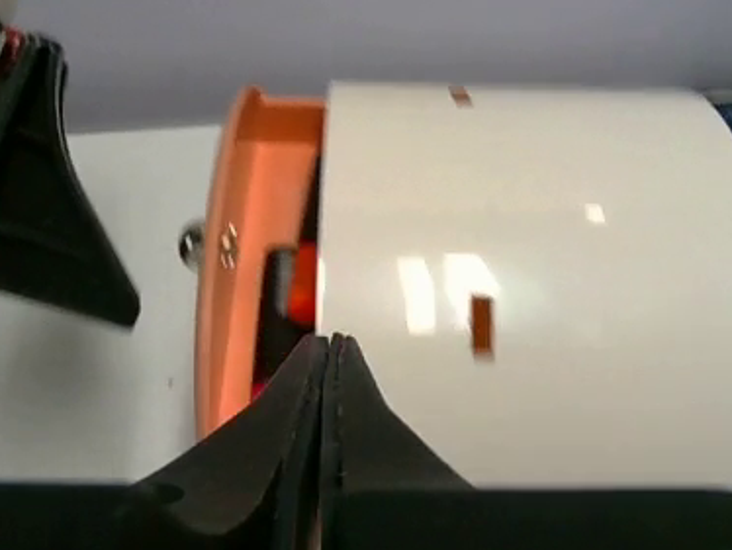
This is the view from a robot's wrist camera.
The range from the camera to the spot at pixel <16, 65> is 28.9cm.
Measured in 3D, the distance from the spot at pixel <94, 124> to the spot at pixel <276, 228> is 47.3cm.
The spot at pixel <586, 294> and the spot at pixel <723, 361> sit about 5.4cm from each other.
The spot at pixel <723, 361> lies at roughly 26.9cm from the camera.
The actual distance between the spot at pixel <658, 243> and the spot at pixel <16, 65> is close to 24.8cm.
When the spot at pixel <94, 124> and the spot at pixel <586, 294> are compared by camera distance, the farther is the spot at pixel <94, 124>.
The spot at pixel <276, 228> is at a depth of 33.1cm.
